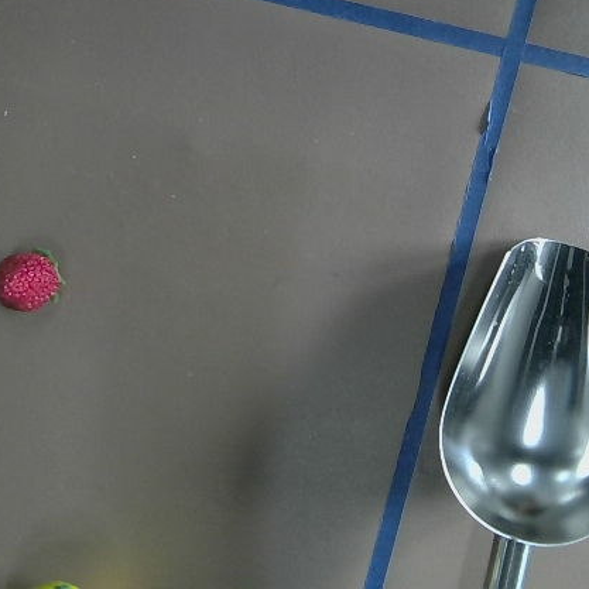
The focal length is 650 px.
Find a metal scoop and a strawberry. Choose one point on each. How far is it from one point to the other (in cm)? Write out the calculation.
Metal scoop: at (541, 413), depth ≈ 33.7 cm
Strawberry: at (27, 277), depth ≈ 34.0 cm
Offset across the image ≈ 27.6 cm
Depth offset = 34.0 - 33.7 = 0.3 cm
Total distance = √(offset across the image² + depth offset²) = √(27.6² + 0.3²) = 27.6 cm
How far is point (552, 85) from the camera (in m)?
0.35
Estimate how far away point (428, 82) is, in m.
0.35
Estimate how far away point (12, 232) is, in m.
0.36
